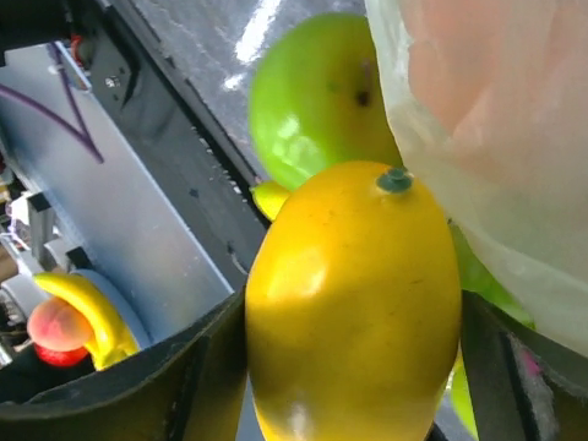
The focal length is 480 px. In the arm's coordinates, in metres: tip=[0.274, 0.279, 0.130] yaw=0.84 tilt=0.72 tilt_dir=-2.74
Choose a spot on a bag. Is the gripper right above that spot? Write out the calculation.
Bag: pixel (586, 124)
Going straight down, the gripper lands at: (356, 302)
Error right in the image ≈ 0.030 m
Error up in the image ≈ 0.035 m
Image right, in the arm's axes = (cos(yaw), sin(yaw)) = (cos(0.84), sin(0.84)) = (0.667, 0.745)
Image up, in the arm's axes = (-sin(yaw), cos(yaw)) = (-0.745, 0.667)
Move = error right × image right + error up × image up = 0.030 × (0.667, 0.745) + 0.035 × (-0.745, 0.667) = (-0.006, 0.046) m
New position = tip + move = (0.274, 0.279) + (-0.006, 0.046) = (0.268, 0.325) m
Length of the move = √((-0.006)² + 0.046²) = 0.046 m
Lined up (within 0.02 m)? 0.046 ≥ 0.02, so no
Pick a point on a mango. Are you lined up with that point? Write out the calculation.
Mango: pixel (353, 320)
Going straight down, the gripper lands at: (356, 302)
Error right in the image ≈ 0.018 m
Error up in the image ≈ 0.020 m, after correcting for the viewing angle (in raw pixels, the point is below the landing spot)
Image right, in the arm's axes = (cos(yaw), sin(yaw)) = (cos(0.84), sin(0.84)) = (0.667, 0.745)
Image up, in the arm's axes = (-sin(yaw), cos(yaw)) = (-0.745, 0.667)
Move = error right × image right + error up × image up = 0.018 × (0.667, 0.745) + 0.020 × (-0.745, 0.667) = (-0.003, 0.027) m
New position = tip + move = (0.274, 0.279) + (-0.003, 0.027) = (0.271, 0.306) m
Length of the move = √((-0.003)² + 0.027²) = 0.027 m
Lined up (within 0.02 m)? 0.027 ≥ 0.02, so no
